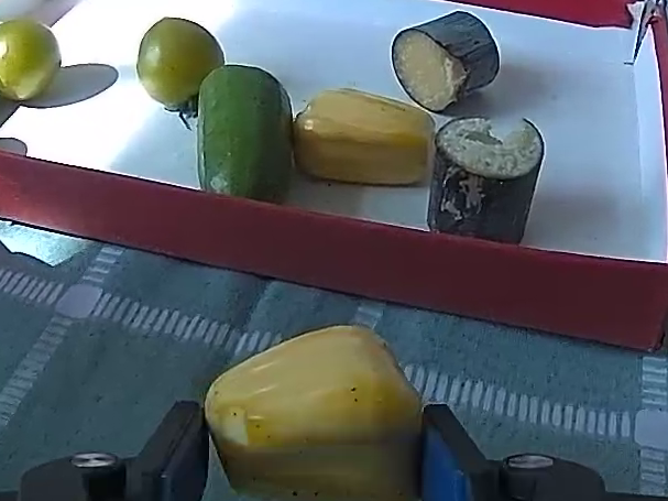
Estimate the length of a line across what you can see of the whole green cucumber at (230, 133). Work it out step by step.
Actual size ~ 3.2 cm
Opposite edges: (196, 133), (291, 133)
Apparent size = 291 - 196 = 95 px
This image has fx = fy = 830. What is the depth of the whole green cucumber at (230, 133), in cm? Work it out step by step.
Distance from the camera = focal length * actual size / apparent size = 830 * 3.2 / 95 = 28.0 cm
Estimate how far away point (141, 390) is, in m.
0.226
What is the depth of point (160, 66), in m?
0.314
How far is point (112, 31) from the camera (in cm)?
38.4
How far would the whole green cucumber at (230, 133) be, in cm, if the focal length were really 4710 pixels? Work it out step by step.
Distance from the camera = focal length * actual size / apparent size = 4710 * 3.2 / 95 = 158.7 cm
